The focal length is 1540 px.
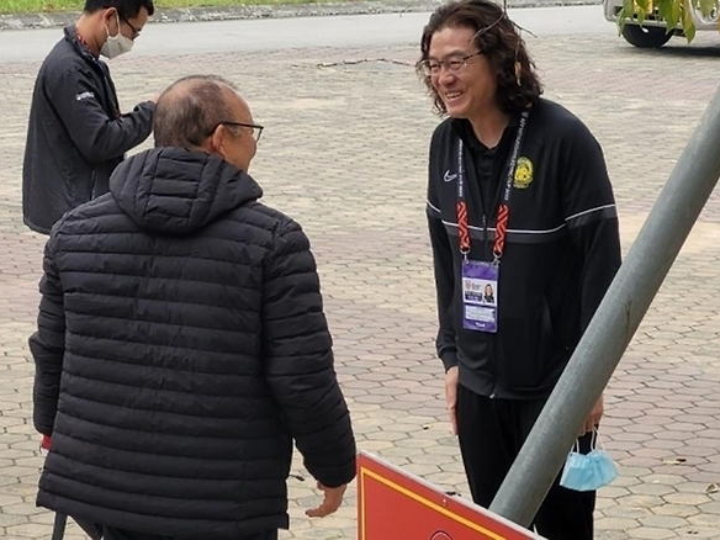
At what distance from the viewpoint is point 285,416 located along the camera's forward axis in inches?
140

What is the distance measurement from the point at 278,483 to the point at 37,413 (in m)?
0.70

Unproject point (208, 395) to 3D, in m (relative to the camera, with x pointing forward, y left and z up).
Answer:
(3.50, 0.34, -0.28)

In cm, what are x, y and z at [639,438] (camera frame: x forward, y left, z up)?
(678, -123, -74)

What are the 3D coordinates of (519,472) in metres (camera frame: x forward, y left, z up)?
(2.95, -0.31, -0.39)

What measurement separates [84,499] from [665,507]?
9.82 feet

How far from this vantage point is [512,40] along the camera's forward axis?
406cm

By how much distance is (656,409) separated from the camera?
7161 millimetres

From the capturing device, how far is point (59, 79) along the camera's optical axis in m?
5.85

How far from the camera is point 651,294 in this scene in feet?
9.07

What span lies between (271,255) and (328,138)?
11.5 meters

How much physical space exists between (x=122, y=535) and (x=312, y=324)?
69 centimetres

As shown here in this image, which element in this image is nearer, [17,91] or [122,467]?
[122,467]

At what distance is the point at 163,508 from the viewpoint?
3.51m

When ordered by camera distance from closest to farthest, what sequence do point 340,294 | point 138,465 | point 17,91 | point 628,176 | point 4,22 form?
1. point 138,465
2. point 340,294
3. point 628,176
4. point 17,91
5. point 4,22

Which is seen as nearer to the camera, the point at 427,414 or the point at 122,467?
the point at 122,467

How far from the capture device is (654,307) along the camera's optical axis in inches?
356

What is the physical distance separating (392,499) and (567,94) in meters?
14.8

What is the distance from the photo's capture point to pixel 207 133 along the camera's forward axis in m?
3.55

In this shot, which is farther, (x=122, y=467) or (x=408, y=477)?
(x=122, y=467)

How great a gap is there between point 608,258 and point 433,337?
14.8 feet

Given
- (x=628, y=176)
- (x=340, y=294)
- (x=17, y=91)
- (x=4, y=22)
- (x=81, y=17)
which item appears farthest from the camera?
(x=4, y=22)

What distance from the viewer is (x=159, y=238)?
353cm
